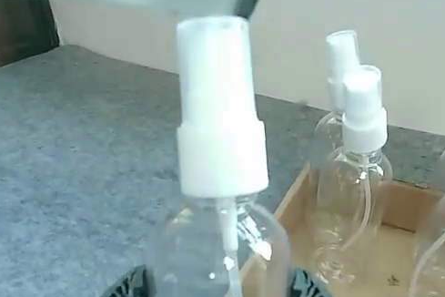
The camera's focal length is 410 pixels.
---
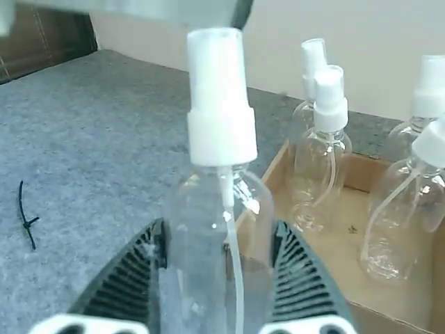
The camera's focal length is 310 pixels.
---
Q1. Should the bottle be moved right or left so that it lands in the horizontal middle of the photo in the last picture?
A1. left

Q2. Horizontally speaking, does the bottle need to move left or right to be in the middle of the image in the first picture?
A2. left

